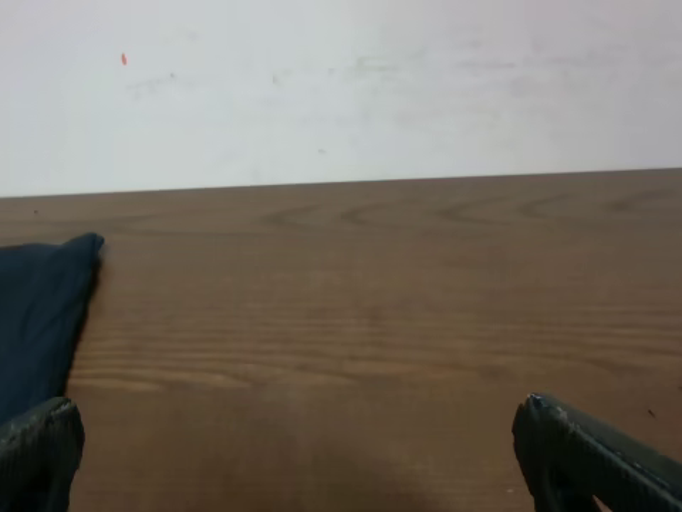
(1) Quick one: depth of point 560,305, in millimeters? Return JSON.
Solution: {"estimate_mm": 400}
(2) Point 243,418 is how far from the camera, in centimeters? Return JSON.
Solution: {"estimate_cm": 29.5}
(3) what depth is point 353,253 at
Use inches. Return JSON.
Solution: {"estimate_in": 18.4}
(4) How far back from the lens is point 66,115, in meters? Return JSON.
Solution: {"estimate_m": 0.549}
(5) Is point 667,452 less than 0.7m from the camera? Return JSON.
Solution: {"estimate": true}
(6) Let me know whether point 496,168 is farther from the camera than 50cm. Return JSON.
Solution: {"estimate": true}
